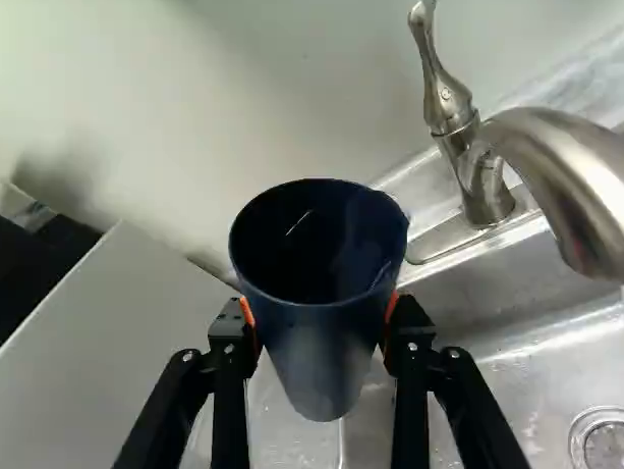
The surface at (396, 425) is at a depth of 8.7 centimeters.
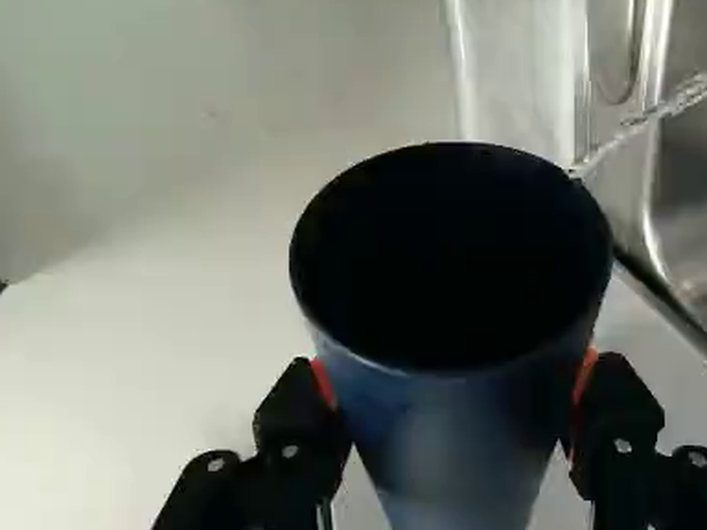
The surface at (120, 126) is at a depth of 39.4 centimeters.
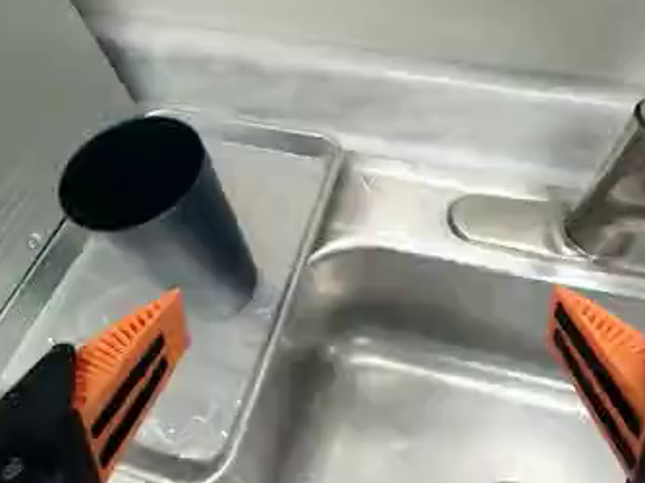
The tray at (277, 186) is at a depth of 47.6 centimeters.
